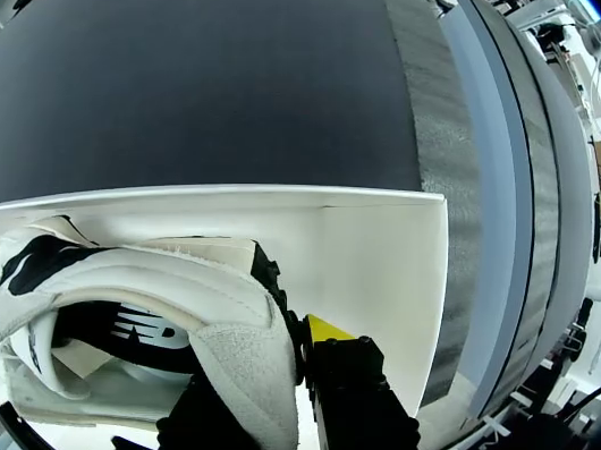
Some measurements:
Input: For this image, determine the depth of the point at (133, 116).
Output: 6.9 inches
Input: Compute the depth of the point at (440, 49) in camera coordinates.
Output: 9.9 inches
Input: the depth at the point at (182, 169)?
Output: 7.4 inches
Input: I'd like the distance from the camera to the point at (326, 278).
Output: 8.3 inches
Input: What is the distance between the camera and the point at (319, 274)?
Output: 8.4 inches
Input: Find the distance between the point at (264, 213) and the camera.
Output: 8.0 inches
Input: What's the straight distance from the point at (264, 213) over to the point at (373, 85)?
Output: 7.3 inches
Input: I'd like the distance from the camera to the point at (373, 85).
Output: 8.8 inches
